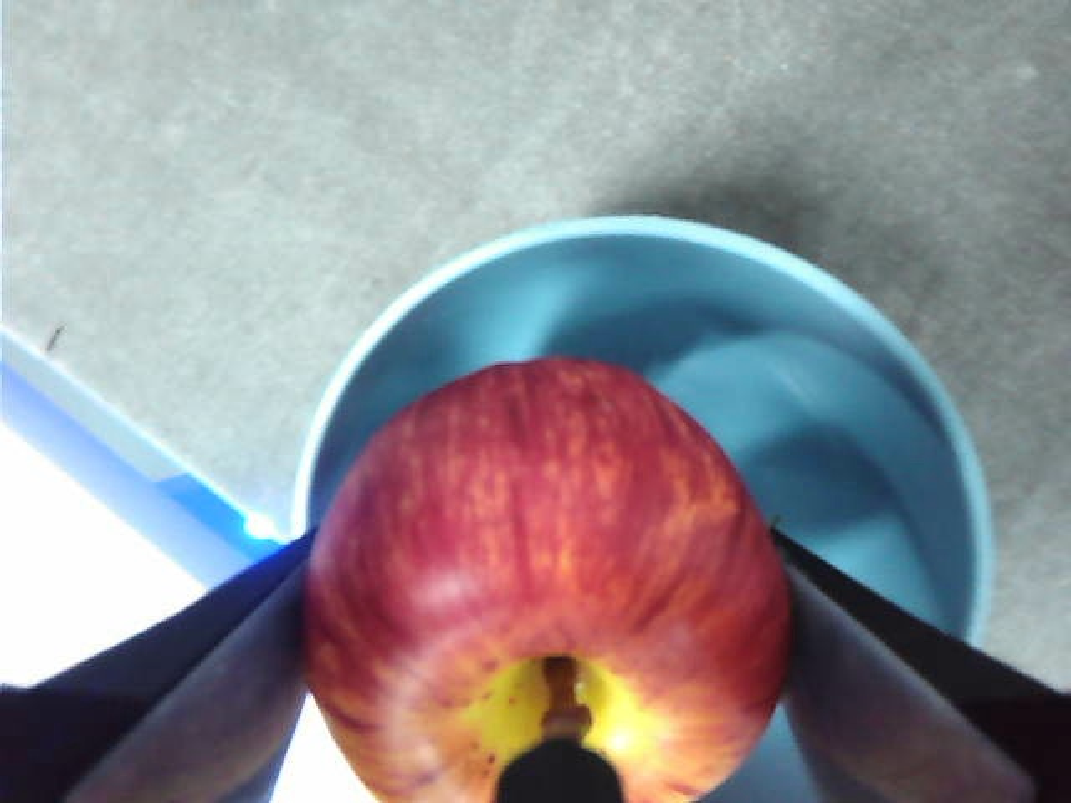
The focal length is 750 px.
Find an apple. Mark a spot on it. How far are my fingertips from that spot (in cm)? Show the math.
Where the fingertips would meet: pixel (547, 544), depth ~ 13.4 cm
Apple: pixel (544, 561), depth ~ 8.6 cm
Ahead = object depth - fingertip depth = 8.6 - 13.4 = -4.8 cm
Right of the fingertips ~ 0.0 cm
Down from the fingertips ~ -0.7 cm
Total distance = sqrt(ahead**2 + right**2 + down**2) = sqrt((-4.8)**2 + 0.0**2 + (-0.7)**2) = 4.9 cm
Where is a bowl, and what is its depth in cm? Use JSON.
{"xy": [842, 430], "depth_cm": 15.1}
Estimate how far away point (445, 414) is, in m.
0.098
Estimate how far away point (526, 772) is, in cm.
6.4
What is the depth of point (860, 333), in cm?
12.3
